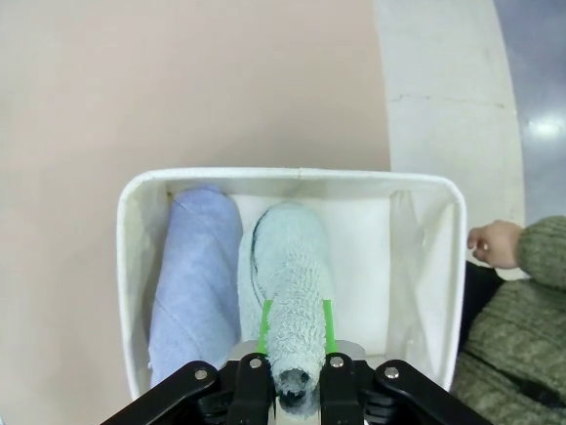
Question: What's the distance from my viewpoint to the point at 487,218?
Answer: It's 136.3 cm away.

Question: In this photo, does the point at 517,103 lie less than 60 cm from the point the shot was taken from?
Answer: Nope.

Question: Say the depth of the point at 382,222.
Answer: That's 40.1 cm.

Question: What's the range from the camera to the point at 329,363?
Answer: Somewhere near 10.3 cm.

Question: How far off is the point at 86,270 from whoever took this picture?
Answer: 37.7 cm or so.

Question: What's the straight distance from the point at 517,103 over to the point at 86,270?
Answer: Roughly 180.3 cm in a straight line.

